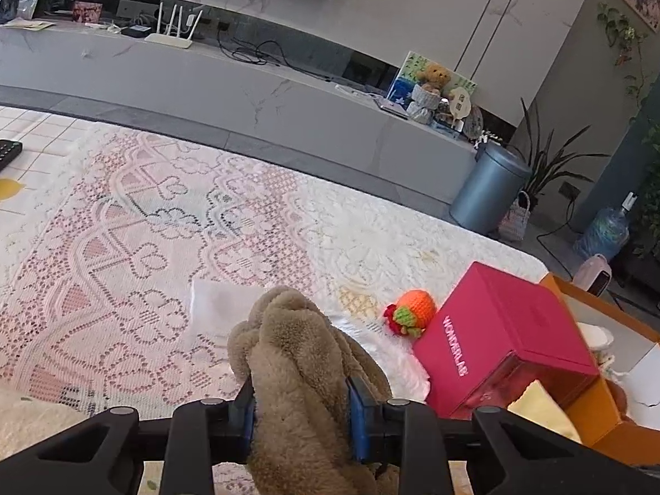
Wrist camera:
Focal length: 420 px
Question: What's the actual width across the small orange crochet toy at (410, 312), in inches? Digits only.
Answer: 2.1

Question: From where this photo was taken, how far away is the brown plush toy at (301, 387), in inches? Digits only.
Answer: 5.1

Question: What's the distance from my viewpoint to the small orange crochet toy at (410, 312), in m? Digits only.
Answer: 0.394

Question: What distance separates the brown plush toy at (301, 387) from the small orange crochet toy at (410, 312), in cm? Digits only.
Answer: 28.3

